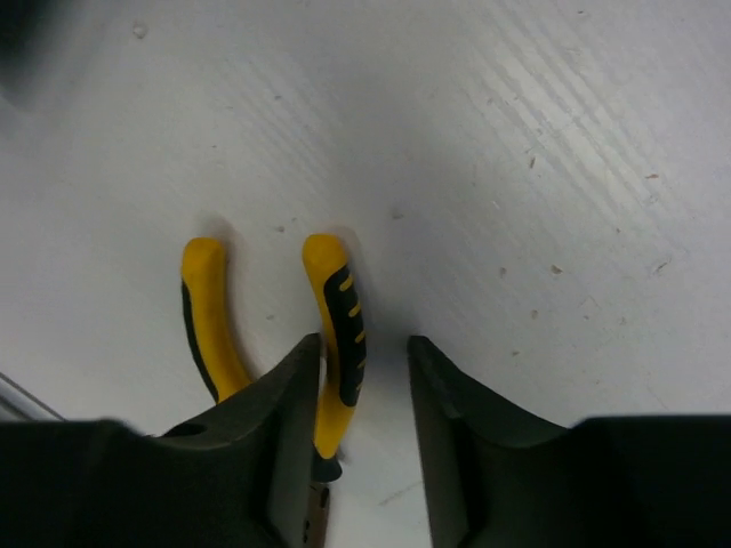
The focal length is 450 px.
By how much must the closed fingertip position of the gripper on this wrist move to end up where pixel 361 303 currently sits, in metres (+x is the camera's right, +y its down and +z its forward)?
(-0.001, -0.015, -0.004)

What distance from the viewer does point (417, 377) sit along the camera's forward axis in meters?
0.119

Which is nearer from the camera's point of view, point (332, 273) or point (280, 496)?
point (280, 496)

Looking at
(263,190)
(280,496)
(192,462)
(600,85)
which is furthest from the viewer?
(263,190)

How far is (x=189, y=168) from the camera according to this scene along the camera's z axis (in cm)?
13.2

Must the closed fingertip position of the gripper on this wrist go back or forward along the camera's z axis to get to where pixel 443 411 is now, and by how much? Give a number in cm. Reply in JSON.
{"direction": "back", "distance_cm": 6.5}

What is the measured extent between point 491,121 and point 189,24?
0.273ft

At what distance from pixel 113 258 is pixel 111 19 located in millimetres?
71

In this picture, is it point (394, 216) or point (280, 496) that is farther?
point (394, 216)

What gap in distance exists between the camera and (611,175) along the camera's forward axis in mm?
120

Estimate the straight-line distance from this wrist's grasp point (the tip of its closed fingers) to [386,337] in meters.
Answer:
0.008

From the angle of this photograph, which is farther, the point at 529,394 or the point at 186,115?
the point at 529,394

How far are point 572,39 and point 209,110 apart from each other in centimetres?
9.6

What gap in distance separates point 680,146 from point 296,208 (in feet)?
0.345

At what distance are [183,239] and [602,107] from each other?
12.6 cm

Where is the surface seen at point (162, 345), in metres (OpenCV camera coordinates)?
(-0.075, 0.025, 0.161)

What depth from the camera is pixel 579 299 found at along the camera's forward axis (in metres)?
0.136

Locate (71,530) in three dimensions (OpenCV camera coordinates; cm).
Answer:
(-2.0, 1.7, 3.0)

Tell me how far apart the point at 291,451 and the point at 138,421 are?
124 mm

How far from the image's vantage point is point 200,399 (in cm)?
17.0

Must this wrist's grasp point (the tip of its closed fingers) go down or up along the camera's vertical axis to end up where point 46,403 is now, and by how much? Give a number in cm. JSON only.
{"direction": "down", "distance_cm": 2.8}

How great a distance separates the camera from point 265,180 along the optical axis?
132mm

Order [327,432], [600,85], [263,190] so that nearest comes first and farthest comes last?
[600,85]
[263,190]
[327,432]

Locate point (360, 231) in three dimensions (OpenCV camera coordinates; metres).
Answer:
(-0.003, -0.014, 0.135)

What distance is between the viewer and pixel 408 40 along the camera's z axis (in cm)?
11.2

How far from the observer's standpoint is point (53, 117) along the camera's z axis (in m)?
0.130

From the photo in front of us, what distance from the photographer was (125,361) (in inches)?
6.55
